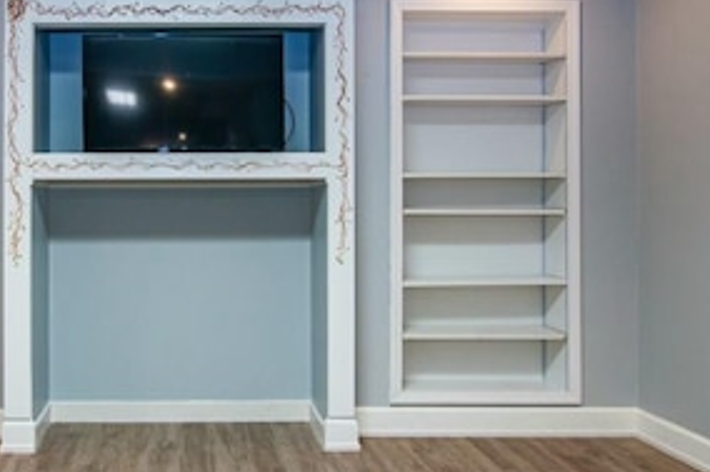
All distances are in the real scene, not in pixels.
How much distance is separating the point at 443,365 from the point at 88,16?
101 inches

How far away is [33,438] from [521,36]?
3.23 meters

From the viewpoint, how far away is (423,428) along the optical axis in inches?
146

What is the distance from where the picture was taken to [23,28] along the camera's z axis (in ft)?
9.56

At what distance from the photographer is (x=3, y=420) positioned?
120 inches

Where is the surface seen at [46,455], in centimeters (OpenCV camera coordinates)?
(-143, 102, 304)

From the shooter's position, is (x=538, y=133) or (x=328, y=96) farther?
(x=538, y=133)

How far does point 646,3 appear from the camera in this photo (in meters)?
3.78

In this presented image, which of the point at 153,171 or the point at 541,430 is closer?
the point at 153,171

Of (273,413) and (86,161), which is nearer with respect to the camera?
(86,161)

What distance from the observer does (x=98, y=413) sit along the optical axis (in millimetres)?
3473

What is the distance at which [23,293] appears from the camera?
9.95 ft

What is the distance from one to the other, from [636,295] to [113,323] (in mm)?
2670

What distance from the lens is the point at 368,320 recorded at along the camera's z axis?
3.63 meters

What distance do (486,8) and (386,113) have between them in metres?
0.74

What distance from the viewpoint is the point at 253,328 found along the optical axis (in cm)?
366

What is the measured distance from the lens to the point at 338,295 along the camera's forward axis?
11.2ft

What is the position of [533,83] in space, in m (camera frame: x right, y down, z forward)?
(0.90, -0.83, 3.95)

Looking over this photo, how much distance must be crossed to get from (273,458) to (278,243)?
3.49 ft

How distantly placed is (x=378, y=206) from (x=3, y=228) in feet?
6.14

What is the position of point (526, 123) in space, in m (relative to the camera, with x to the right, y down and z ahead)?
(0.86, -0.61, 3.93)
